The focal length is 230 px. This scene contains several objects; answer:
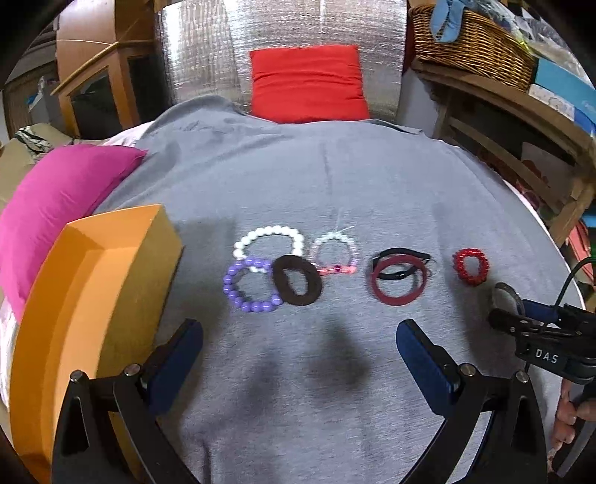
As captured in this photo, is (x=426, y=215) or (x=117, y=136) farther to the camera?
(x=117, y=136)

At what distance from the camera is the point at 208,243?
0.25m

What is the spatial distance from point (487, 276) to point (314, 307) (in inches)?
8.17

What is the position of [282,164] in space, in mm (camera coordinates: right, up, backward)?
(-26, 153, -361)

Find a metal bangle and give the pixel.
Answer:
(505, 292)

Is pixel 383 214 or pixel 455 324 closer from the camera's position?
pixel 455 324

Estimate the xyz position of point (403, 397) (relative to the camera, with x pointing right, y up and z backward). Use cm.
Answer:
(7.8, -10.4, -13.2)

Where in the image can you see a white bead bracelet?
(268, 242)

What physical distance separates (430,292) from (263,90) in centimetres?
77.0

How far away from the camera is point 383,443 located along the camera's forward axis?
0.363ft

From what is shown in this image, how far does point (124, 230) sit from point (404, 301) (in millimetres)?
307

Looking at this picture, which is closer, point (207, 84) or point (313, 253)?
point (313, 253)

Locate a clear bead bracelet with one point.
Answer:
(335, 253)

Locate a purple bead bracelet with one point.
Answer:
(250, 287)

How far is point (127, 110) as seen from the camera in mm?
539

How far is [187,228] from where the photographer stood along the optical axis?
264 mm

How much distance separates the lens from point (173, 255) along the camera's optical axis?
0.21 meters

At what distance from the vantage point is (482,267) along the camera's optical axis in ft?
0.67

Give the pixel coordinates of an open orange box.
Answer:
(86,298)

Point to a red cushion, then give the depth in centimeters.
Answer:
(307,84), 60.5 centimeters

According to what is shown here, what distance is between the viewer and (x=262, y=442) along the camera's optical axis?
0.12 m

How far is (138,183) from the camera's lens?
13.24 inches

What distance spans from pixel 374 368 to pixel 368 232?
0.14 meters
